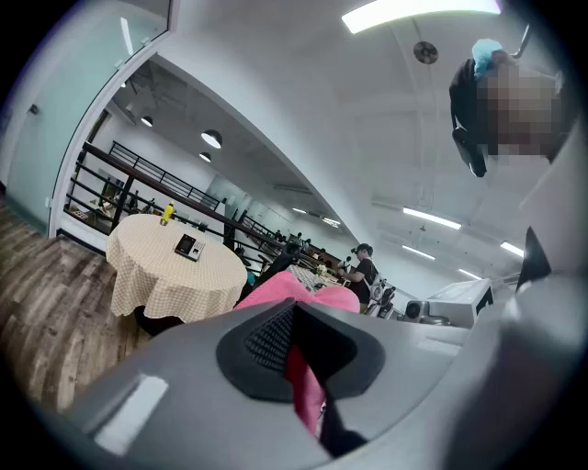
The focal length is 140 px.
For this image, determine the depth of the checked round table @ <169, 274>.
55 centimeters

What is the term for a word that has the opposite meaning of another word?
Such a word is called an antonym.

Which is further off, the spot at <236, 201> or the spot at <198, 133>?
the spot at <236, 201>

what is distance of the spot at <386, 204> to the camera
431 centimeters

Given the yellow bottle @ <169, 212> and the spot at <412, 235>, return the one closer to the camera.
the yellow bottle @ <169, 212>

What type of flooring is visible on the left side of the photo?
The floor has a brown, wood-like plank surface.

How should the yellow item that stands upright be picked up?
It should be gripped gently around its sides and lifted straight up, keeping it upright.

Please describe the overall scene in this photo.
A tilted, wide-angle view shows a bright indoor space with white walls, ceiling lights and dark railings. A cloth-covered table stands to the left, while several people are visible further back and to the right. Grey and black parts of a device, along with some pink material, fill the foreground.

